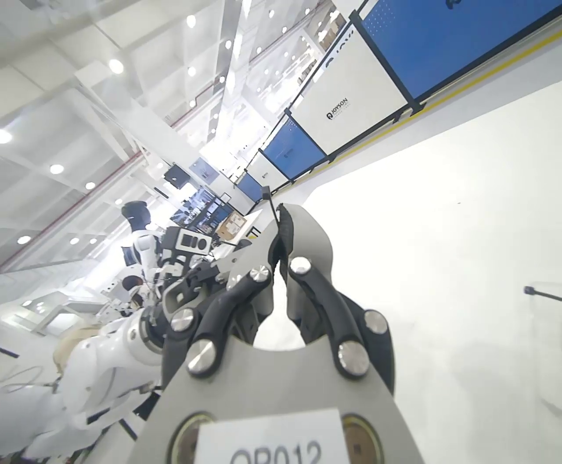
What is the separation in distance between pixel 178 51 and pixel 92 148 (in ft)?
11.436

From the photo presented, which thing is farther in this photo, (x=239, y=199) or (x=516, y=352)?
(x=239, y=199)

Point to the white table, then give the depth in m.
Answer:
(439,197), 0.306 m

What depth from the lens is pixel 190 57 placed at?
5315 mm

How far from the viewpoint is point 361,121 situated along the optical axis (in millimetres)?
2543

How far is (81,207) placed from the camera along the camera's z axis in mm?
5699

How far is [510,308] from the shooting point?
0.551 ft

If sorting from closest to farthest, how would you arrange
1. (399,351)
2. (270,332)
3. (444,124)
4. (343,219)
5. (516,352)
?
(516,352), (399,351), (270,332), (343,219), (444,124)

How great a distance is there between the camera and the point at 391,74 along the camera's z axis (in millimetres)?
2007

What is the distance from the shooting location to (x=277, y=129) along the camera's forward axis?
347.6cm

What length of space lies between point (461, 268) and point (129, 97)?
652.5 cm

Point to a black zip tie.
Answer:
[271, 204]

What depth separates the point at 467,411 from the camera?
14.7cm

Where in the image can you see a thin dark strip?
(541, 294)

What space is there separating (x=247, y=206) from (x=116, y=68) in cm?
427.2

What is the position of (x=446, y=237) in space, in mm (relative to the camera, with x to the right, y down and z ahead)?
(209, 20, 255)

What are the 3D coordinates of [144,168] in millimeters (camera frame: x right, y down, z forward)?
(-4469, -1727, 6258)

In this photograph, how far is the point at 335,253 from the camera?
0.415 metres

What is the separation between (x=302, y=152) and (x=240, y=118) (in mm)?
4273

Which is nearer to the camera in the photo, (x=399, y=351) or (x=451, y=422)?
(x=451, y=422)
